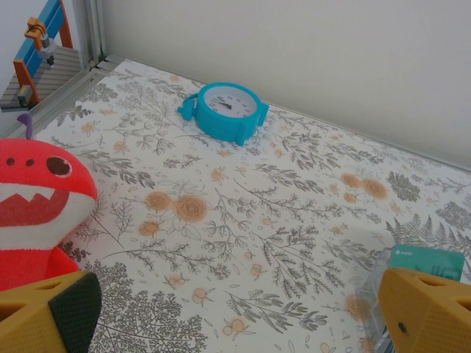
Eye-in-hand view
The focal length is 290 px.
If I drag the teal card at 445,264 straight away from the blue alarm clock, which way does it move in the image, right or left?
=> Right.
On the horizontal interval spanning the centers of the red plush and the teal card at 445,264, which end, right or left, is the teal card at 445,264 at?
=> Right.
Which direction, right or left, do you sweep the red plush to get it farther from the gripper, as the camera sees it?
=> Left.
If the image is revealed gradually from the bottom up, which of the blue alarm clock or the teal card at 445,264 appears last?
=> The blue alarm clock.
